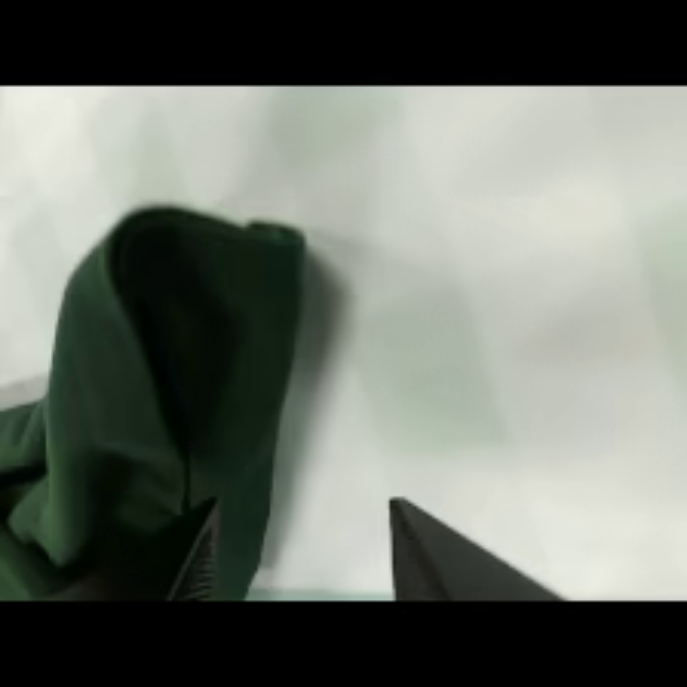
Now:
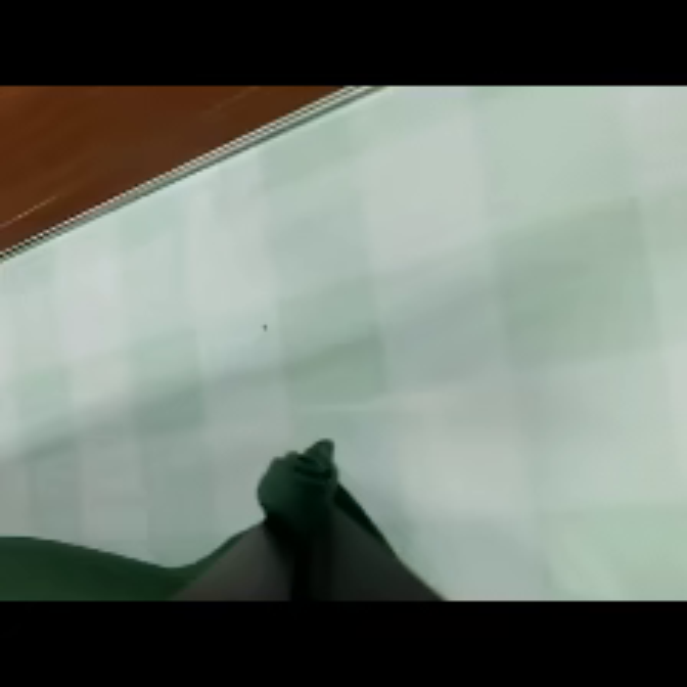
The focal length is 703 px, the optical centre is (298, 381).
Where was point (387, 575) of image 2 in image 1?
on the gripper
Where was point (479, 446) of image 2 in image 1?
out of view
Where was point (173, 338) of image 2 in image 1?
out of view
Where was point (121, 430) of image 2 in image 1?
out of view
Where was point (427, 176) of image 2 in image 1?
out of view
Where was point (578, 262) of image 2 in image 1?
out of view
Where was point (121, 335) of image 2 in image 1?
out of view
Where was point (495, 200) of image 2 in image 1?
out of view
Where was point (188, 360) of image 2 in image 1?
out of view
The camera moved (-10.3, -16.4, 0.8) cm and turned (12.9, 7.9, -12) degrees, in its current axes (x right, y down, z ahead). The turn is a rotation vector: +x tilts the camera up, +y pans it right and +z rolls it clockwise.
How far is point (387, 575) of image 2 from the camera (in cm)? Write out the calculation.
Same point in image 1: it moves with the camera, so can't triangulate
Depth ≈ 14.2 cm
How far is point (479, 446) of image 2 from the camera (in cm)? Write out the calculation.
Same point in image 1: out of view, so can't triangulate
Depth ≈ 21.4 cm
